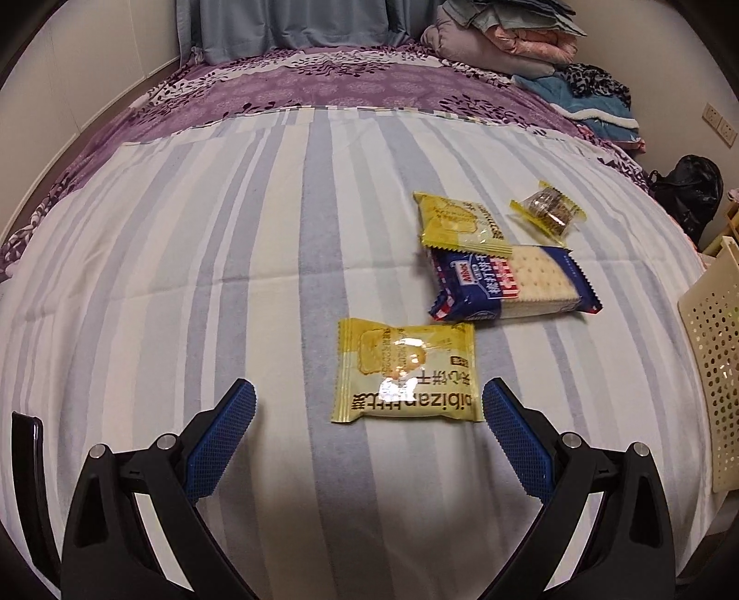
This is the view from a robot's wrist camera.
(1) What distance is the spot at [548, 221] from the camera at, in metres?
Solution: 0.181 m
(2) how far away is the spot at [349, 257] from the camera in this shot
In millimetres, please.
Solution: 175 mm
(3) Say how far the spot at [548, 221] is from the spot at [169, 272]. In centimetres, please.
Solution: 28.3 cm
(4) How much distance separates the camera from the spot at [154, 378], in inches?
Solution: 5.0 in
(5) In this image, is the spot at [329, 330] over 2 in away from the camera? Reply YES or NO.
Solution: YES
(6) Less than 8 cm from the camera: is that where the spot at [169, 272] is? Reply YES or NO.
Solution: NO
